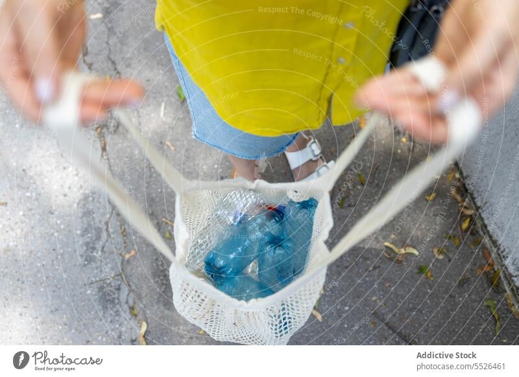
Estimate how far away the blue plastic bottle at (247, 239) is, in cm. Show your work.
Edges: (276, 208), (212, 279)
Physical size ≈ 14.6 cm
Apparent size = √((276 - 212)² + (279 - 208)²) = 96 px
Focal length ≈ 410 px
Depth = focal length · physical size / apparent size = 410 · 14.6 / 96 = 62.4 cm
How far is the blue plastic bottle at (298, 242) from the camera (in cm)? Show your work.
Edges: (307, 199), (293, 277)
Physical size ≈ 12.4 cm
Apparent size = √((307 - 293)² + (277 - 199)²) = 79 px
Depth = focal length · physical size / apparent size = 410 · 12.4 / 79 = 64.4 cm
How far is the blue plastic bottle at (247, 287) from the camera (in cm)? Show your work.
Edges: (214, 284), (273, 292)
Physical size ≈ 8.8 cm
Apparent size = √((273 - 214)² + (292 - 284)²) = 60 px
Depth = focal length · physical size / apparent size = 410 · 8.8 / 60 = 60.1 cm
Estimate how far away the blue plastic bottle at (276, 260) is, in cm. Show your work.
Edges: (273, 235), (276, 292)
Physical size ≈ 8.5 cm
Apparent size = √((276 - 273)² + (292 - 235)²) = 57 px
Depth = focal length · physical size / apparent size = 410 · 8.5 / 57 = 61.1 cm
